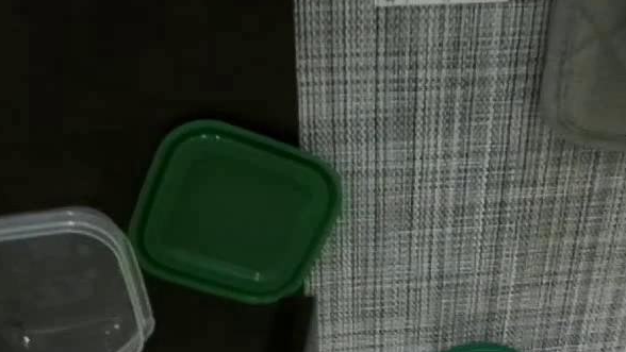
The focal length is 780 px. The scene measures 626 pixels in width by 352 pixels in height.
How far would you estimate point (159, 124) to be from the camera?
36.4cm

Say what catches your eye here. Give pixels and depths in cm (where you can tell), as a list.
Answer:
- clear container [39, 301]
- grey table mat [422, 109]: 36.9 cm

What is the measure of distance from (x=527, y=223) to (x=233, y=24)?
183mm

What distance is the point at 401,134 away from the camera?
0.376 m

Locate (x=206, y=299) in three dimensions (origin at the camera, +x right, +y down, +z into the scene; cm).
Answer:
(-5.6, 6.5, 41.2)

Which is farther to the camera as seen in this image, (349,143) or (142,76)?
(349,143)

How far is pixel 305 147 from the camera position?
37.4cm

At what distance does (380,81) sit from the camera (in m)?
0.362

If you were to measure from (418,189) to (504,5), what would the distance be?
0.098 meters

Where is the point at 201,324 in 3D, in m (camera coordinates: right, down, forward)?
(-0.059, 0.080, 0.420)

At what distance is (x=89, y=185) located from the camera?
1.232 ft

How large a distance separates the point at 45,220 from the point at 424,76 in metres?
0.180

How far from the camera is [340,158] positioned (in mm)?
379

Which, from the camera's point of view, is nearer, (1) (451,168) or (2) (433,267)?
(1) (451,168)

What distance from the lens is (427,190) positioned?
0.392m

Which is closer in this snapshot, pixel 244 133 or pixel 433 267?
pixel 244 133

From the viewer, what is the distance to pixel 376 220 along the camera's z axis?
1.304ft

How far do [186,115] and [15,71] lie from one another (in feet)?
0.238
